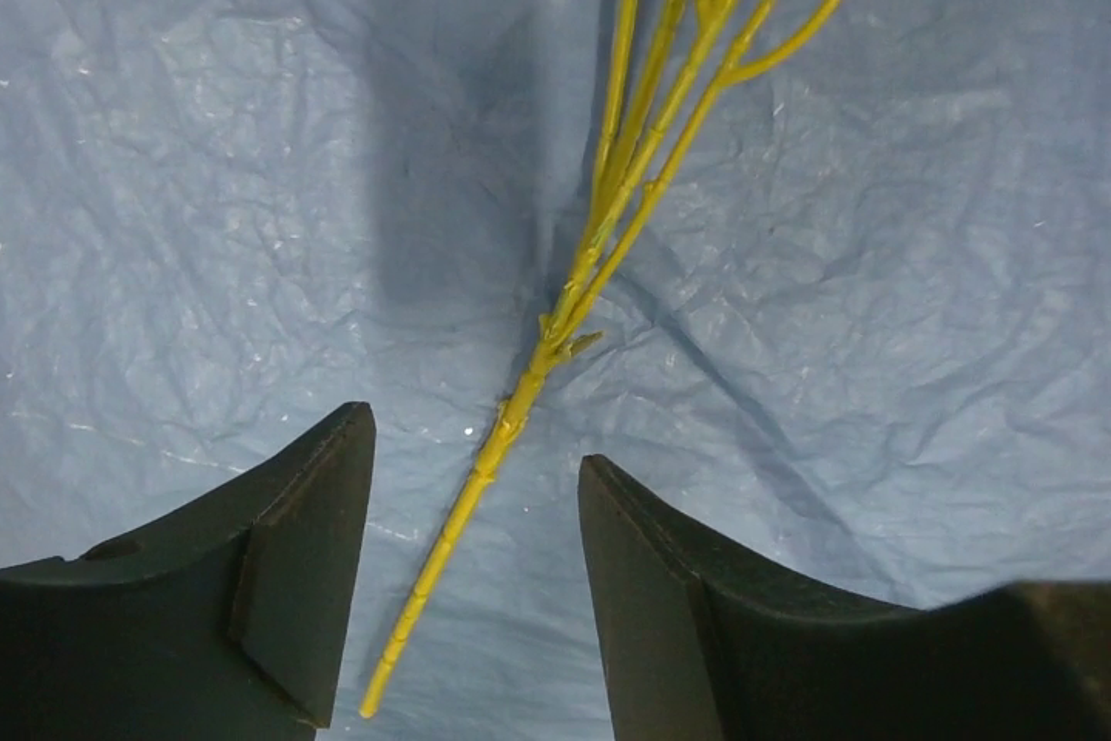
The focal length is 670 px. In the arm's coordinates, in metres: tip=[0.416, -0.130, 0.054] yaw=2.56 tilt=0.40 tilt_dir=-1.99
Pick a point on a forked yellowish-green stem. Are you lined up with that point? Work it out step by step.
Forked yellowish-green stem: at (631, 138)
Spot straight below the gripper: (478, 378)
Offset right in the picture ≈ 0.034 m
Offset up in the picture ≈ 0.064 m
Picture right, in the arm's axes = (cos(yaw), sin(yaw)) = (cos(2.56), sin(2.56)) = (-0.836, 0.549)
Picture up, in the arm's axes = (-sin(yaw), cos(yaw)) = (-0.549, -0.836)
Move = offset right × picture right + offset up × picture up = 0.034 × (-0.836, 0.549) + 0.064 × (-0.549, -0.836) = (-0.064, -0.035) m
New position = tip + move = (0.416, -0.130) + (-0.064, -0.035) = (0.352, -0.165) m
Distance to move = √((-0.064)² + (-0.035)²) = 0.073 m
Lined up (within 0.02 m)? 0.073 ≥ 0.02, so no
